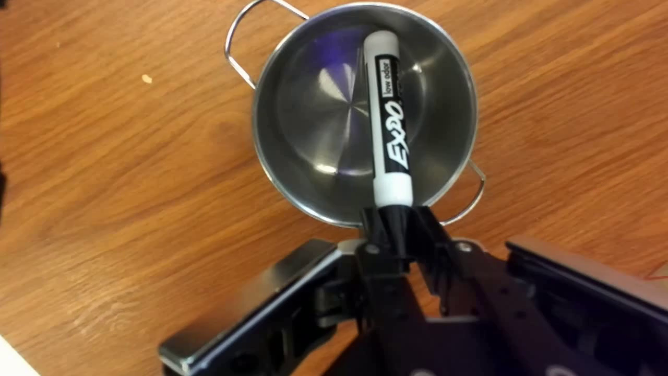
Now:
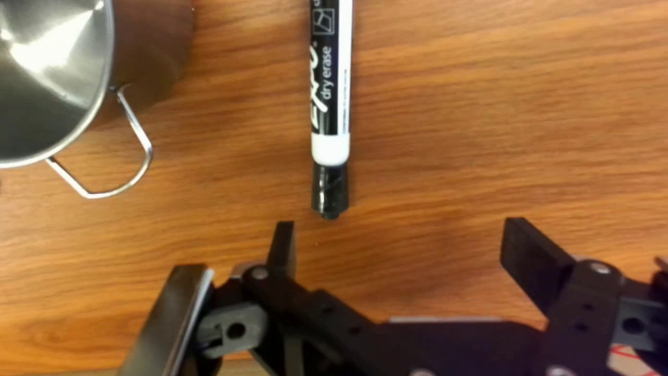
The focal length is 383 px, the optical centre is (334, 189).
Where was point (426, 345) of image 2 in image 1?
on the gripper
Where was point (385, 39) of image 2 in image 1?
[562, 55]
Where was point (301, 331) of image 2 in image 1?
on the gripper
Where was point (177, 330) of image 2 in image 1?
on the gripper
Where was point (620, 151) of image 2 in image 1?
out of view
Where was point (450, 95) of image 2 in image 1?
[616, 77]
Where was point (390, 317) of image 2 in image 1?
[605, 262]
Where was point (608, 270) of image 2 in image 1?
on the gripper
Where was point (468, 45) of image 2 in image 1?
[623, 38]
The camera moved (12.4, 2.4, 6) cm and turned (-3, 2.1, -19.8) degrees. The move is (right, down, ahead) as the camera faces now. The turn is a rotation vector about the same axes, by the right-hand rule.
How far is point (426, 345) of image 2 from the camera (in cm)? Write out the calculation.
In image 1: it moves with the camera, so can't triangulate
Depth ≈ 8.4 cm
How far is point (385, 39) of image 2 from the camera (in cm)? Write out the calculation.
In image 1: (562, 55)
Lens distortion: small
With the camera's turn undone = (562, 55) rotated by (3, -2.1, 19.8) degrees = (581, 119)
Shift in x = 581 - 385 = 196 px
Pixels from centre = 581 - 334 = 247 px
Depth = (focal length · move right - pixels from centre · move ahead) / shift = (383 · 12.4 - 247 · 6) / 196 = (4749.2 - 1482) / 196 = 3267.2 / 196 = 16.7 cm
